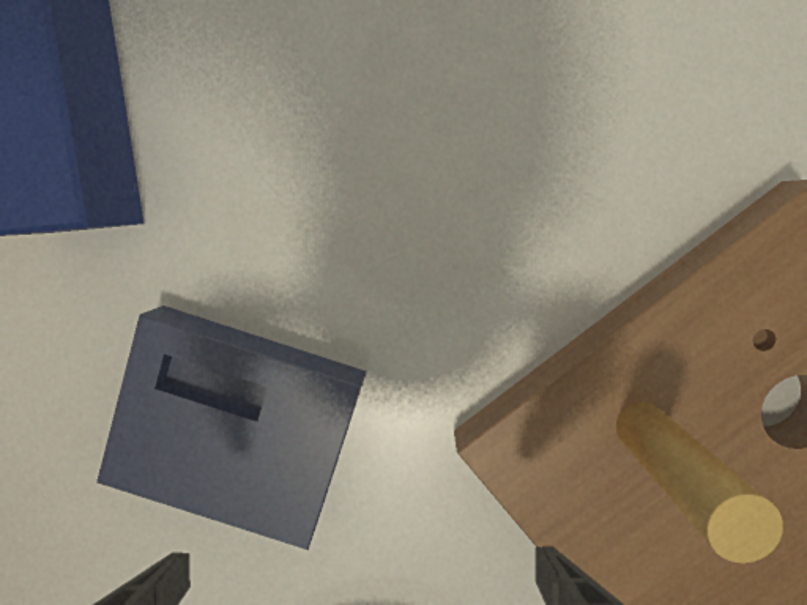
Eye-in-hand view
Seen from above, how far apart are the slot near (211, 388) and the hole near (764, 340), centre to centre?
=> 161 millimeters
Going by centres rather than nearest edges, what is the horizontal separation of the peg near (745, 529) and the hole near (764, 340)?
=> 42 millimeters
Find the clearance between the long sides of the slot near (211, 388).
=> 11 millimeters
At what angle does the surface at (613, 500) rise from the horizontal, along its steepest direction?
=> 0 deg
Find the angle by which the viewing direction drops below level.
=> 81 deg
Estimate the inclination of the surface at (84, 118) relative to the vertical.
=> 0 deg
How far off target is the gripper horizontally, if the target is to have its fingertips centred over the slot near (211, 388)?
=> 58 millimeters
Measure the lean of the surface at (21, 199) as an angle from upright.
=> 90 deg
